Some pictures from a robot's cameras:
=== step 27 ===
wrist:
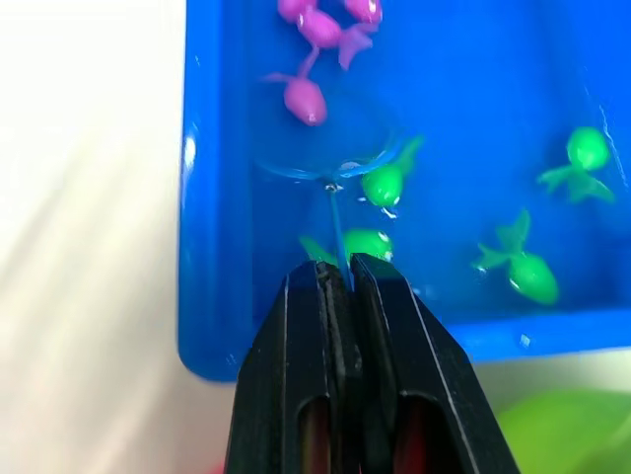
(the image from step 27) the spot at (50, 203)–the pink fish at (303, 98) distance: 13 cm.
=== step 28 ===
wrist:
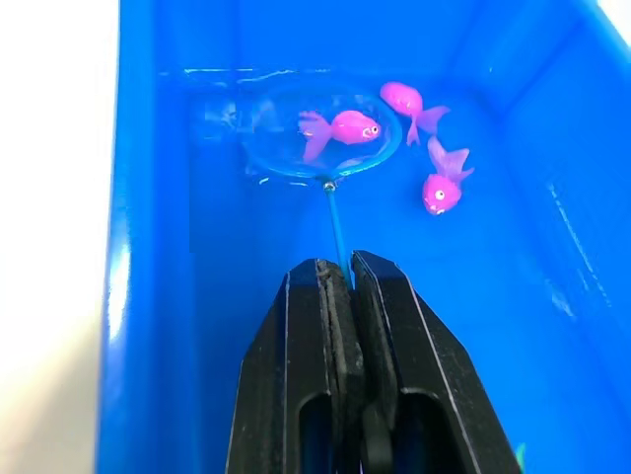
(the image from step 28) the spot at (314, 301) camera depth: 7 cm.
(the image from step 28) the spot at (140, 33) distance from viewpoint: 11 cm.
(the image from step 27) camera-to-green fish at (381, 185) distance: 16 cm.
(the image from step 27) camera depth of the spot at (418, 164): 18 cm.
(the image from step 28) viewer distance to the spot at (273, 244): 16 cm.
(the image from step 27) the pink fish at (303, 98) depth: 17 cm.
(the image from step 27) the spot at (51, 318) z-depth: 17 cm.
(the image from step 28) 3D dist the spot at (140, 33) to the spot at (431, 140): 14 cm.
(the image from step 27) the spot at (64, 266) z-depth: 18 cm.
